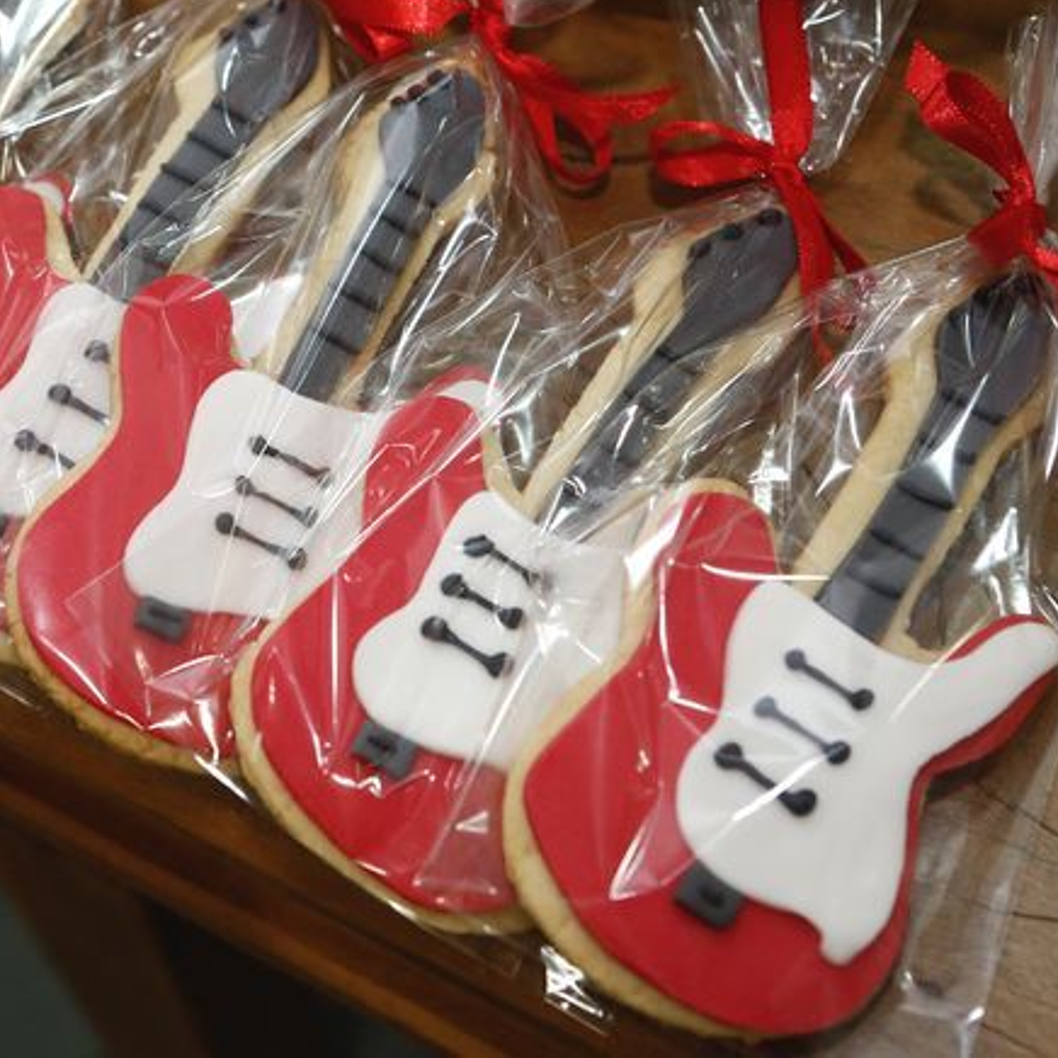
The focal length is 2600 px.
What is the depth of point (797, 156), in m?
0.431
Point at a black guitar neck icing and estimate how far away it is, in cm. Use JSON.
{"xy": [942, 445], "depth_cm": 39.2}
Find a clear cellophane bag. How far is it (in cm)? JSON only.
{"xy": [544, 496], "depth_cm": 40.3}
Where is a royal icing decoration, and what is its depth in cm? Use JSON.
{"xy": [831, 758], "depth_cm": 37.2}
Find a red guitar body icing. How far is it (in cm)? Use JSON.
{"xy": [639, 809], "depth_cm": 37.4}
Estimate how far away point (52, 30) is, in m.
0.467
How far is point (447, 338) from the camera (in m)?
0.428
